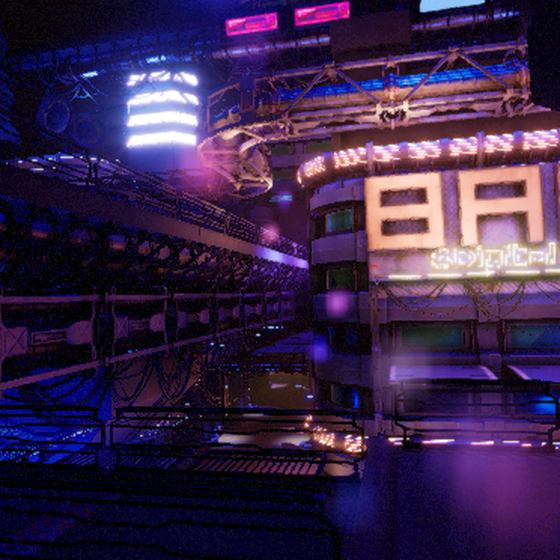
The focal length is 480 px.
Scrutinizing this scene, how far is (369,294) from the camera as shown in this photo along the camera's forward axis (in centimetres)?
2298

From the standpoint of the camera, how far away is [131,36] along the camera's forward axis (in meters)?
55.7

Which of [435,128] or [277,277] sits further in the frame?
[277,277]

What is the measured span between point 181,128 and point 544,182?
152 ft

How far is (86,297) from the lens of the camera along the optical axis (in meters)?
16.0

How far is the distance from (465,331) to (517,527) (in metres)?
17.8

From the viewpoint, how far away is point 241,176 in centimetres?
3039

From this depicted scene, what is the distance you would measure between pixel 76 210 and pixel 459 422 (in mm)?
18582

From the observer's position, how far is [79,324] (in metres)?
15.6

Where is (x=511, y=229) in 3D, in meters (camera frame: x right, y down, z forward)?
(10.22, -2.27, 20.75)

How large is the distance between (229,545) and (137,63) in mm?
59744

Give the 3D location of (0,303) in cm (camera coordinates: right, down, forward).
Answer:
(-709, 55, 1262)

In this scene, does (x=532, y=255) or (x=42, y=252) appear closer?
(x=42, y=252)

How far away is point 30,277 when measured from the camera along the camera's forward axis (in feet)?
46.9

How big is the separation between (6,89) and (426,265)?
51947 mm

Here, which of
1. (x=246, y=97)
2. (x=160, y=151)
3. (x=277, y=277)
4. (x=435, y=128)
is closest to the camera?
(x=246, y=97)

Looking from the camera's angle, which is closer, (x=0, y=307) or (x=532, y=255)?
(x=0, y=307)

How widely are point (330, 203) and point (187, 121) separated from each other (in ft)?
133

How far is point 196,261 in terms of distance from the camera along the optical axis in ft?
69.7

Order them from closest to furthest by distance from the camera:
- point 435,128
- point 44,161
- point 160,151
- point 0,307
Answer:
point 0,307 → point 435,128 → point 44,161 → point 160,151

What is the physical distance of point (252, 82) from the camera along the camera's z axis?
20807 mm

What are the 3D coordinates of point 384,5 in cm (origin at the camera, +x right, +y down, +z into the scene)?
(1071, -2806, 4758)

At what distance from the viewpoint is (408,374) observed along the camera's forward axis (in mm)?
19774
